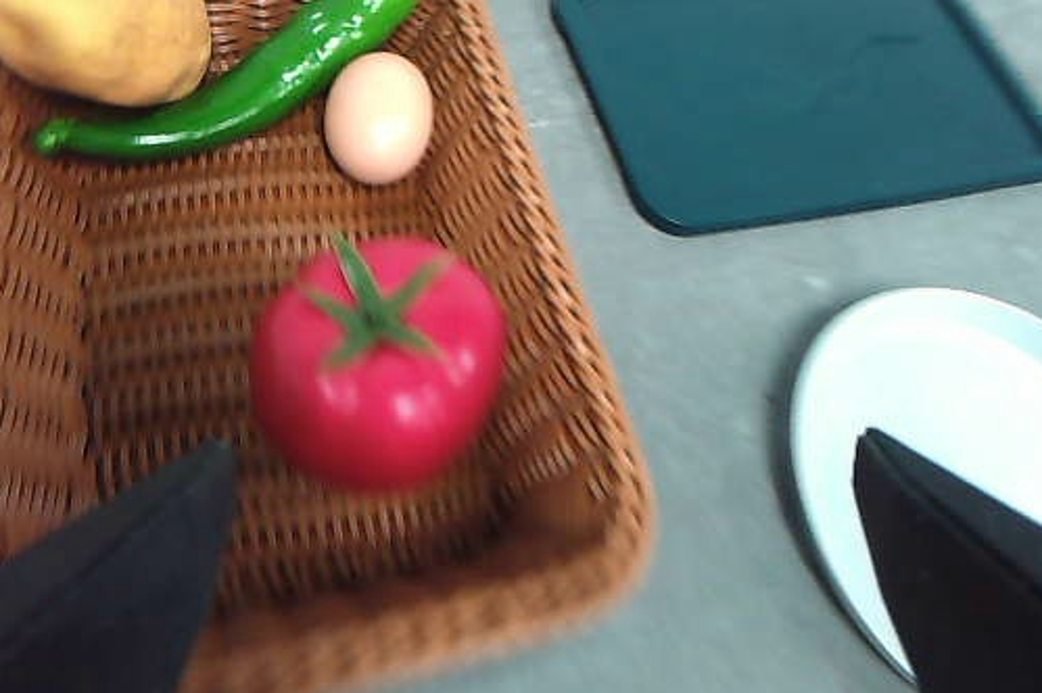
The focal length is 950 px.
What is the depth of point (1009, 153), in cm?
52.5
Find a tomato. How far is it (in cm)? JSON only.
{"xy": [376, 355], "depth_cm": 28.5}
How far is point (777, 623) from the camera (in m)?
0.35
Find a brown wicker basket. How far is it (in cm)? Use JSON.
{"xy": [95, 293], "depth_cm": 34.1}
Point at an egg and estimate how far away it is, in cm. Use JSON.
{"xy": [381, 107], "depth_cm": 37.1}
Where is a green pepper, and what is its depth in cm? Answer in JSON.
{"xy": [368, 1], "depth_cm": 38.7}
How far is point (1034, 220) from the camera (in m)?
0.51
